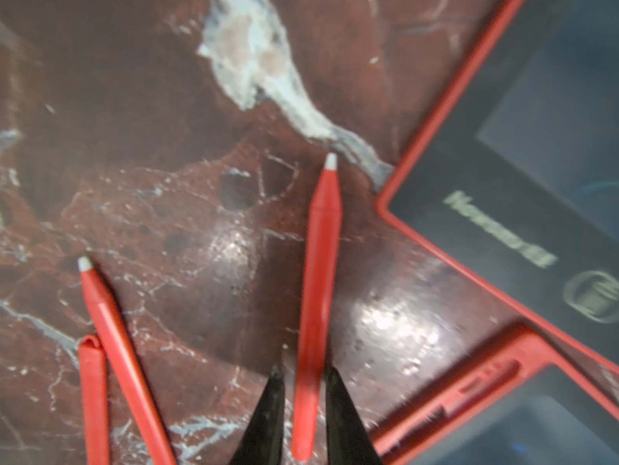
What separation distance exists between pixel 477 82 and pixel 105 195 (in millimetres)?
105

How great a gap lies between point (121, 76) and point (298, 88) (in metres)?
0.047

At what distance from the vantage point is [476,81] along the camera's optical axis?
6.2 centimetres

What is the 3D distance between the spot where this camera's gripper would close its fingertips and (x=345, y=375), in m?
0.016

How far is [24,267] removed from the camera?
0.283 feet

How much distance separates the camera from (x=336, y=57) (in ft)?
0.211

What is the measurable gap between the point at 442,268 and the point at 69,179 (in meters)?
0.116

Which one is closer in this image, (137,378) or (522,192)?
(522,192)

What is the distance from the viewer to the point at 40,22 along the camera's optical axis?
0.207ft

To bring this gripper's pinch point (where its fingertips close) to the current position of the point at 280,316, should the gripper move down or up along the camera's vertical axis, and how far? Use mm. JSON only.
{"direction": "up", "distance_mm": 23}

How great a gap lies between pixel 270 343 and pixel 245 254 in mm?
34

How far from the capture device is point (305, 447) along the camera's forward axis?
0.341ft

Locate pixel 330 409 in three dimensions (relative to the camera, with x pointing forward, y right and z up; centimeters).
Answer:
(7.7, 0.6, -4.9)

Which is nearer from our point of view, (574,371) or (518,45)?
(518,45)

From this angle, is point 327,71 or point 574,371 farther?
point 574,371

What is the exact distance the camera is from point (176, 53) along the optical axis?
0.212 feet

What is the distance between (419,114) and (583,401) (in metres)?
0.112

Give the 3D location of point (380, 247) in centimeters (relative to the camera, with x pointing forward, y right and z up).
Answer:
(8.1, 2.2, -0.4)

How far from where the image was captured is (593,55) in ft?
0.199

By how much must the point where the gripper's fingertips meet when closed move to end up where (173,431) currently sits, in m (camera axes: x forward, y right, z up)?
(0.016, -0.057, -0.031)

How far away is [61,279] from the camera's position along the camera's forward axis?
8.8cm

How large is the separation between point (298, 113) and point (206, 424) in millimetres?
120

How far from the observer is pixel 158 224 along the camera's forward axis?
8.0cm

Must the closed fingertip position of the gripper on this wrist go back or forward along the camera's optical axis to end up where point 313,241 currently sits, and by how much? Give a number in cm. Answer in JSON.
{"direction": "back", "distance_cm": 2.0}

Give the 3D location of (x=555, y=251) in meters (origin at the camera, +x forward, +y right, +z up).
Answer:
(0.075, 0.070, -0.005)
